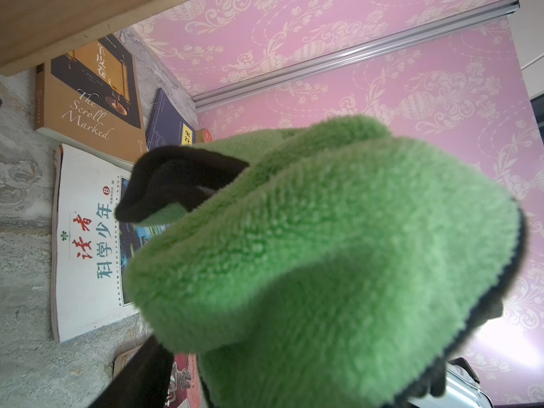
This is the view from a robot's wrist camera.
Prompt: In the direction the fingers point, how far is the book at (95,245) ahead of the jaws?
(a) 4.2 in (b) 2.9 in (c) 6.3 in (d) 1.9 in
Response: (c)

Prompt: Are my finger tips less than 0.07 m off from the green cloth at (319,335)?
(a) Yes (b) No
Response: (a)

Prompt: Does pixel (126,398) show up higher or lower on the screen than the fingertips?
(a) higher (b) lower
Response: (b)

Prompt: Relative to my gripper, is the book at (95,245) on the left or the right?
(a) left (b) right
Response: (a)

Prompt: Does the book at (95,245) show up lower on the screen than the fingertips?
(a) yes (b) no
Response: (b)

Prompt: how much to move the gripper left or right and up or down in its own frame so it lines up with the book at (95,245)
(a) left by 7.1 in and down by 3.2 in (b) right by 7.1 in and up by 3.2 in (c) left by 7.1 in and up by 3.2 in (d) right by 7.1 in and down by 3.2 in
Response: (a)

